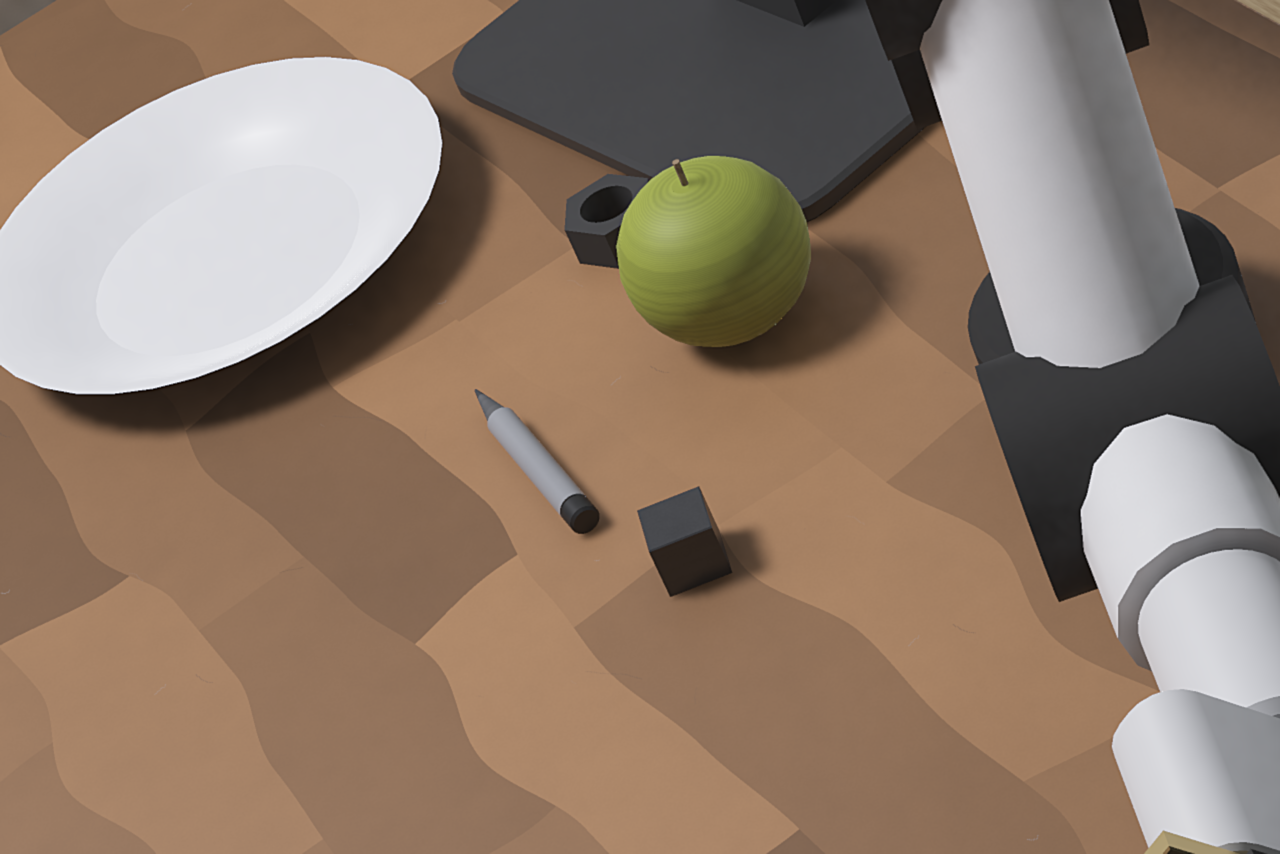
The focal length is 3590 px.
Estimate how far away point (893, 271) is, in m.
1.271
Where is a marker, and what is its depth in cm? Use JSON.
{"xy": [539, 466], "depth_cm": 124.0}
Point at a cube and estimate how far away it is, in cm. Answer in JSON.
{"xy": [684, 541], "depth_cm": 117.1}
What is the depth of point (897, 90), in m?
1.332
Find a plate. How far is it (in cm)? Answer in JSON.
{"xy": [212, 223], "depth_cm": 143.3}
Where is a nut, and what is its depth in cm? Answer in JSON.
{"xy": [600, 218], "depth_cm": 134.4}
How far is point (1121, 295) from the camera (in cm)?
96.4
